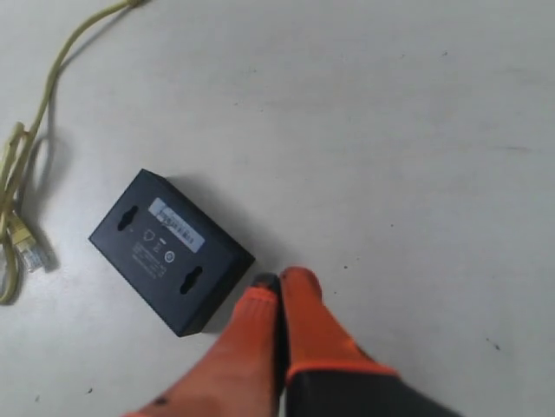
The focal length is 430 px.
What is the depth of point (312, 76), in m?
0.260
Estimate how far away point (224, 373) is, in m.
0.071
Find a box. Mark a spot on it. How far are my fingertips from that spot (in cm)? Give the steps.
Where the fingertips would meet: pixel (282, 310), depth ≈ 12.0 cm
Box: pixel (169, 248), depth ≈ 23.6 cm
Forward = object depth - fingertip depth = 23.6 - 12.0 = 11.6 cm
Right of the fingertips ≈ -6.1 cm
Down from the fingertips ≈ -0.2 cm
Distance = sqrt(forward^2 + right^2 + down^2) = sqrt(11.6^2 + (-6.1)^2 + (-0.2)^2) = 13.1 cm
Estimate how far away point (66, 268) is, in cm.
28.4
